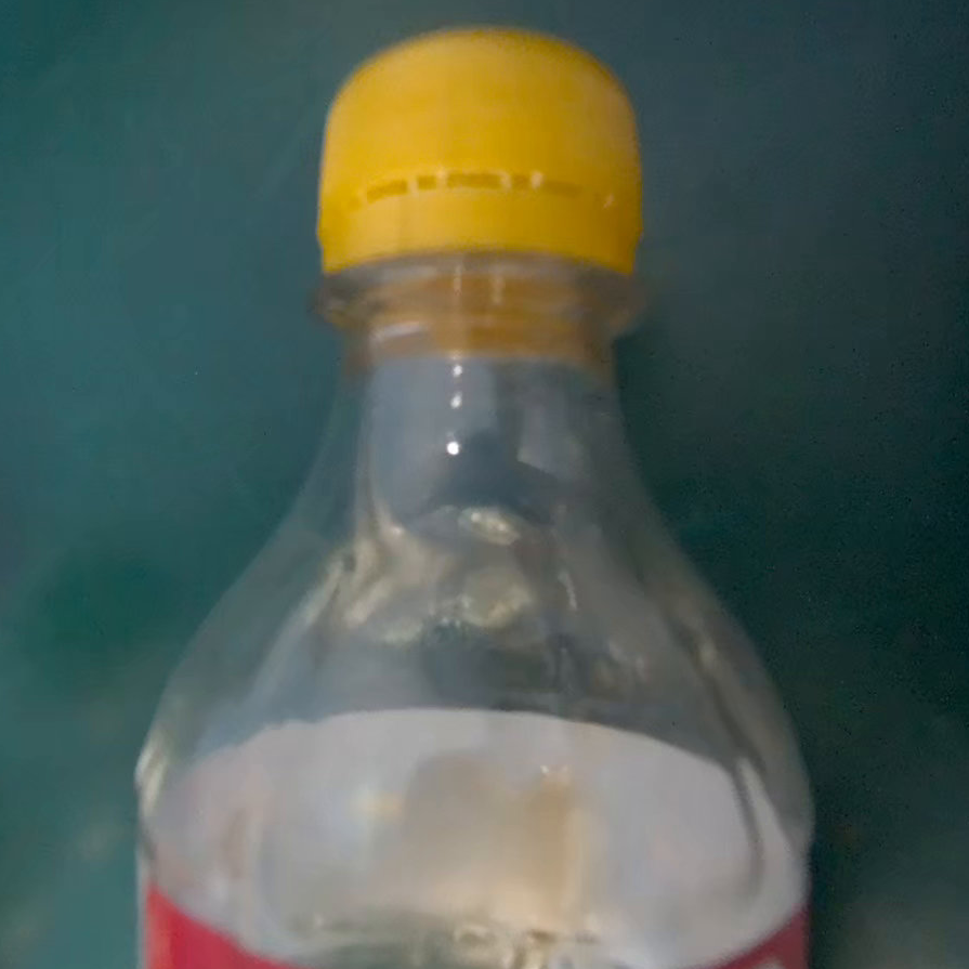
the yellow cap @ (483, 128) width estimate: 1.9cm
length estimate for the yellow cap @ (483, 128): 3.1cm
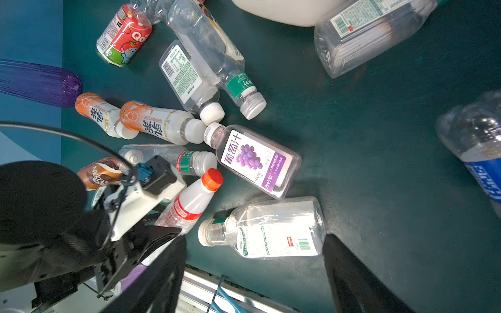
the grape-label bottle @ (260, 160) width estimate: 6.6cm
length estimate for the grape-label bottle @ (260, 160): 15.4cm
